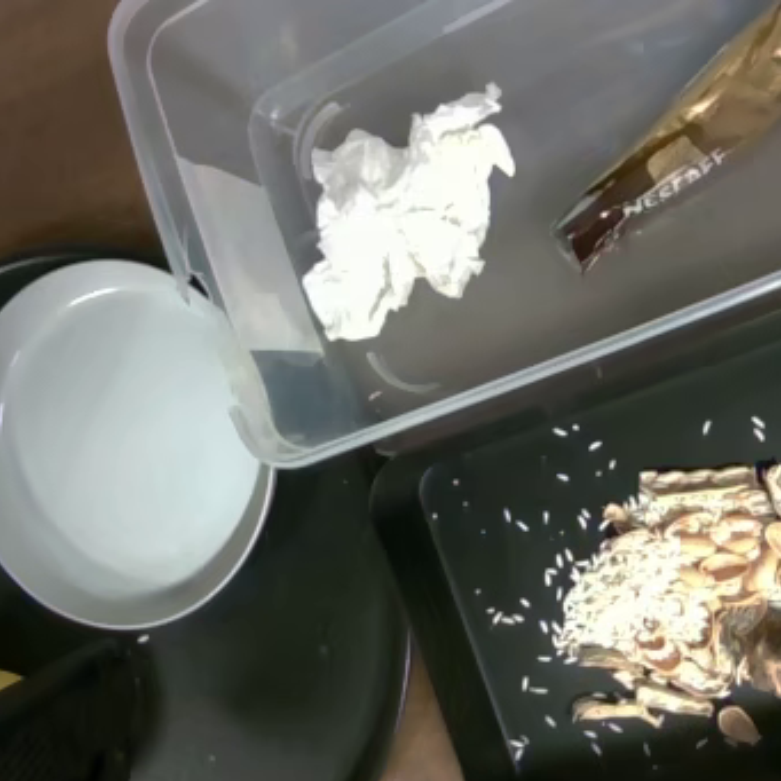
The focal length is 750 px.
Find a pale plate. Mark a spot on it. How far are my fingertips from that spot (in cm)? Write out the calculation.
Where the fingertips would meet: pixel (488, 683), depth ≈ 9.5 cm
Pale plate: pixel (117, 484), depth ≈ 39.5 cm
Ahead = object depth - fingertip depth = 39.5 - 9.5 = 30.0 cm
Right of the fingertips ≈ -19.9 cm
Down from the fingertips ≈ 0.5 cm
Distance = sqrt(ahead^2 + right^2 + down^2) = sqrt(30.0^2 + (-19.9)^2 + 0.5^2) = 36.0 cm
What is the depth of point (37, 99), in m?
0.409
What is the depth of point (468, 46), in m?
0.349
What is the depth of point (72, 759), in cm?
8.1
